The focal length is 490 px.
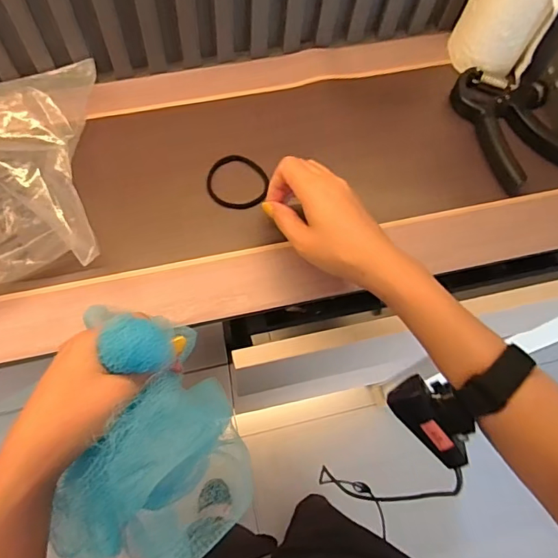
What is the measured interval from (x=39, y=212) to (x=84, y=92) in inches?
6.04

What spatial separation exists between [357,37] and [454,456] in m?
0.450

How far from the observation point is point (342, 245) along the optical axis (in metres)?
0.370

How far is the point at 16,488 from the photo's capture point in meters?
0.266

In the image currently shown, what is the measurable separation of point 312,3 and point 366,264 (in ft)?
1.012

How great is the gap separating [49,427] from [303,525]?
3.315 ft

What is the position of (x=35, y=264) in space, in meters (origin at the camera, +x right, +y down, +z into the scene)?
(-0.224, -0.012, 0.439)

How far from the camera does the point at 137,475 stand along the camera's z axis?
30.1cm

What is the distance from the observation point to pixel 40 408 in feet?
0.924

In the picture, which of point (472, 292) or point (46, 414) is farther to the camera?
point (472, 292)

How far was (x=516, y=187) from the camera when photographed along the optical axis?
49.0 centimetres

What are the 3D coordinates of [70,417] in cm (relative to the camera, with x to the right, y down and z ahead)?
(-12.5, 8.3, 28.2)

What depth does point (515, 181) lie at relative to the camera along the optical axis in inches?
19.28

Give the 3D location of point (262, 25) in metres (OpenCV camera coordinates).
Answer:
(-0.017, -0.263, 0.518)

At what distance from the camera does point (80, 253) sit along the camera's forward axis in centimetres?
39.2

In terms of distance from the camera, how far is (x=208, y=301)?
443 millimetres

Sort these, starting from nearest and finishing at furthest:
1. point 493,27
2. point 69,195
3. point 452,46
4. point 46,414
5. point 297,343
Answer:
point 46,414
point 69,195
point 297,343
point 493,27
point 452,46

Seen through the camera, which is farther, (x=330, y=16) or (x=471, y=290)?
(x=471, y=290)

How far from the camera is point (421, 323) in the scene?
1.184 feet

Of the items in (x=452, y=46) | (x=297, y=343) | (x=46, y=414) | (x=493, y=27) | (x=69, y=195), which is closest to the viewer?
(x=46, y=414)

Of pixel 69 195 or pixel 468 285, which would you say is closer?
pixel 69 195

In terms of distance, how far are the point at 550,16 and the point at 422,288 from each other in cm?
31.6

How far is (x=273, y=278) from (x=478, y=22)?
34.1cm
